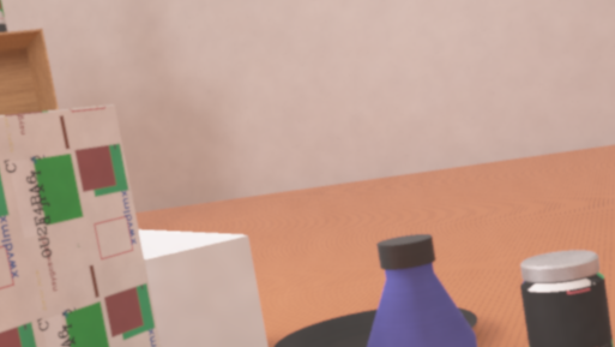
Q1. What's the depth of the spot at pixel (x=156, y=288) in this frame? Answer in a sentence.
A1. In camera coordinates, the spot at pixel (x=156, y=288) has a depth of 714mm.

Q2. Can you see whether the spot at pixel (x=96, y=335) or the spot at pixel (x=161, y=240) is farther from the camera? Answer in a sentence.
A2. Between the spot at pixel (x=96, y=335) and the spot at pixel (x=161, y=240), the object deeper in the scene is the spot at pixel (x=161, y=240).

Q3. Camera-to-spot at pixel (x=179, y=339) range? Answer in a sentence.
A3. In this image, the depth of the spot at pixel (x=179, y=339) is roughly 721mm.

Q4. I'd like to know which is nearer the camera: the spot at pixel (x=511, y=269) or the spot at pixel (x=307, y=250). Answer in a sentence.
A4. Between the spot at pixel (x=511, y=269) and the spot at pixel (x=307, y=250), the one that comes first in depth is the spot at pixel (x=511, y=269).

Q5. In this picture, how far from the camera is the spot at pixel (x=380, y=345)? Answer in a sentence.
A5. By my estimate, the spot at pixel (x=380, y=345) is 453mm from the camera.

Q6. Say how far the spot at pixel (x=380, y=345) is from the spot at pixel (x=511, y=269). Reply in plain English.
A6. Straight-line distance, the spot at pixel (x=380, y=345) to the spot at pixel (x=511, y=269): 858mm.

